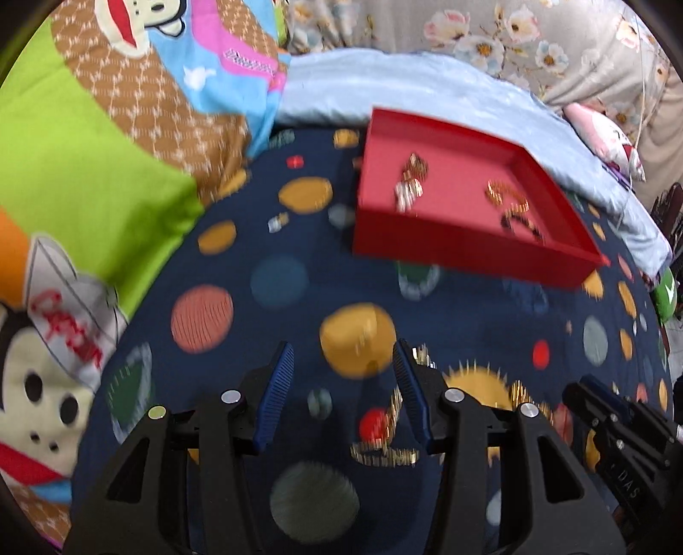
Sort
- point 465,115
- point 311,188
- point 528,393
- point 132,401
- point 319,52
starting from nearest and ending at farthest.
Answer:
point 132,401
point 528,393
point 311,188
point 465,115
point 319,52

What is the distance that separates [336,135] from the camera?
0.335 metres

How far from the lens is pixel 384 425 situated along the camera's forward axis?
0.430ft

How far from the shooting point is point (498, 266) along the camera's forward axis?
7.34 inches

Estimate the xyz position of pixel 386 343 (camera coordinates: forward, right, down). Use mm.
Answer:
(160, 28, 42)

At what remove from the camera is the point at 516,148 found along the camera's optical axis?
303 mm

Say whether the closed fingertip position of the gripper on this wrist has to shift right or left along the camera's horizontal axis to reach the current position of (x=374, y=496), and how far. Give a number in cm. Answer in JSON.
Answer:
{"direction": "right", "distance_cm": 1.8}

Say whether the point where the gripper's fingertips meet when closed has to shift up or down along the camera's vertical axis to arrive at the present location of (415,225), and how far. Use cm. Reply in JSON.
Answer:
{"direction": "up", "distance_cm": 6.9}

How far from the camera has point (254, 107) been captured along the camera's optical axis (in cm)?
29.3

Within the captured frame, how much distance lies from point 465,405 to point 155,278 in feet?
0.754

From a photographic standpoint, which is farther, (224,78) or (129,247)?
(224,78)

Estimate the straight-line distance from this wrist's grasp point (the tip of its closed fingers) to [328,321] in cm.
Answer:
3.8

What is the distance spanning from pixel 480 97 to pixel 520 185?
45.9cm

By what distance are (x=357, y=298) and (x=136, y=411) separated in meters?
0.175

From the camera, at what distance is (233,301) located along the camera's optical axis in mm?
173

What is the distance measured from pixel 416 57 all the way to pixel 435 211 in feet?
3.256

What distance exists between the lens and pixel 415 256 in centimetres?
19.5

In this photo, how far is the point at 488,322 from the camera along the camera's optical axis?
17.3 cm

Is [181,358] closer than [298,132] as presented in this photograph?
Yes

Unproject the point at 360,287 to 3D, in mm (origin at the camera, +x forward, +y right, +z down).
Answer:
(186, 13, 7)

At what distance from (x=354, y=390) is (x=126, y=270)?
196 millimetres

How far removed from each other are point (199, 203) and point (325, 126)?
0.221 m

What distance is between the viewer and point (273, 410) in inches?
3.22

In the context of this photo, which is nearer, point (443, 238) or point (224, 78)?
point (443, 238)

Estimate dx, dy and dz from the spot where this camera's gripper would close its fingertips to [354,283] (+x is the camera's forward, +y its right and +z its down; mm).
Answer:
(57, 9, -30)

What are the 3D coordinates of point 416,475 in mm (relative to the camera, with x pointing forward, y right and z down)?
(112, 42, 111)

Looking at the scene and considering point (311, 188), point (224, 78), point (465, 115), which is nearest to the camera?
point (311, 188)
